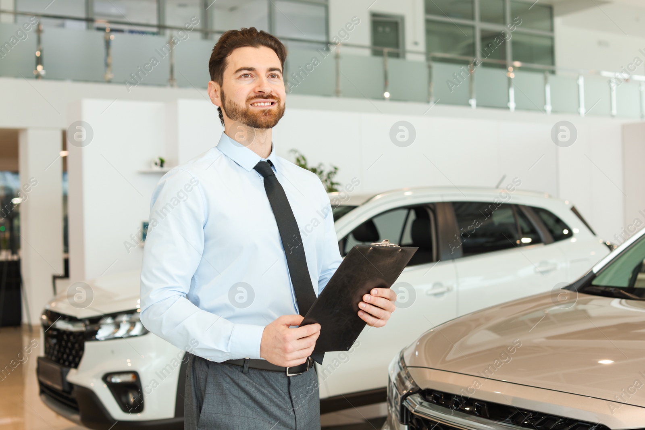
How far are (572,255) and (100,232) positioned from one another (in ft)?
13.0

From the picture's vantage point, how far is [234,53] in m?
1.36

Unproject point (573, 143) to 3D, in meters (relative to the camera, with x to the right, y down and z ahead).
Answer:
(3.34, -0.96, 8.06)

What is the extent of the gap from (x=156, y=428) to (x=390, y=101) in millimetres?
6544

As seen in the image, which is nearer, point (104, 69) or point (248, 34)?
point (248, 34)

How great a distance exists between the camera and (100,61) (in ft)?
22.3

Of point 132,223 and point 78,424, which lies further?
point 132,223

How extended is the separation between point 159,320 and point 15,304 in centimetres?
707

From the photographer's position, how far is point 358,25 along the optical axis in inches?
424

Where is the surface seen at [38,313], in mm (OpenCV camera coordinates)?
(-3351, 1162, 7152)

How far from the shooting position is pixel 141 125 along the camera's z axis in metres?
5.68

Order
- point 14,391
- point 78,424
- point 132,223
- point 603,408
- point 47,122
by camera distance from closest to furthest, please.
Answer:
point 603,408 < point 78,424 < point 14,391 < point 132,223 < point 47,122

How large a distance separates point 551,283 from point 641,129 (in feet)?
19.8

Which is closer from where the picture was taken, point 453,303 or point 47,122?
point 453,303

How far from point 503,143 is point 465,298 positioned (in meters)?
4.85

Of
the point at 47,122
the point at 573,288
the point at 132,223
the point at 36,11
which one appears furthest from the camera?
the point at 36,11

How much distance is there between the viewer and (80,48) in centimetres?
678

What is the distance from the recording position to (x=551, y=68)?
1038 cm

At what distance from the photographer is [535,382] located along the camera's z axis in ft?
4.65

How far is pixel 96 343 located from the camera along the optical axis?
2.72 m

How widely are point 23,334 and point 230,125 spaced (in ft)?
21.0

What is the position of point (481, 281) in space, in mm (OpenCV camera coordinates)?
(835, 347, 3180)

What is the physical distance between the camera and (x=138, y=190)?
561 cm
